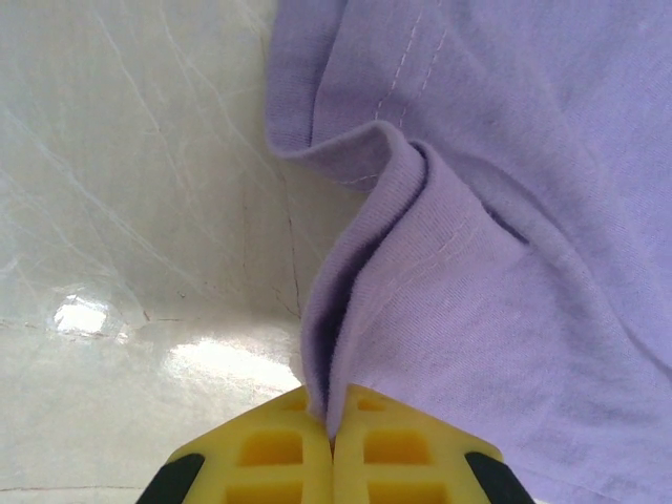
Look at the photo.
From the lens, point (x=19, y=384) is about 10.4 cm away.
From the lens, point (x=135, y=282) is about 10.2 cm away.
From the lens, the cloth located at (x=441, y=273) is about 10.8 cm away.
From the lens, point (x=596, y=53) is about 10.8 cm away.
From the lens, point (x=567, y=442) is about 14.5 cm away.
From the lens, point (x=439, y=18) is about 9.6 cm away.
